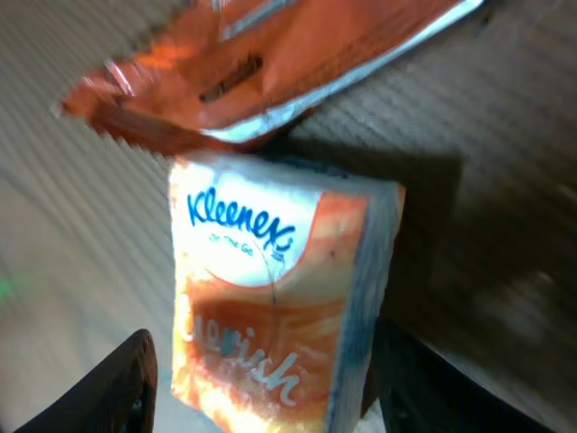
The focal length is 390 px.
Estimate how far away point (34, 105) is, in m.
0.17
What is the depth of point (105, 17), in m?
0.14
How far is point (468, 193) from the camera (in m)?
0.09
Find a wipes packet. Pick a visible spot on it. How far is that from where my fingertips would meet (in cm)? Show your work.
Where the fingertips would meet: at (252, 358), depth ≈ 9.5 cm
Wipes packet: at (285, 229), depth ≈ 8.0 cm
Ahead = object depth - fingertip depth = 8.0 - 9.5 = -1.5 cm
Right of the fingertips ≈ 0.7 cm
Down from the fingertips ≈ -3.2 cm
Straight-line distance = sqrt(ahead^2 + right^2 + down^2) = sqrt((-1.5)^2 + 0.7^2 + (-3.2)^2) = 3.6 cm
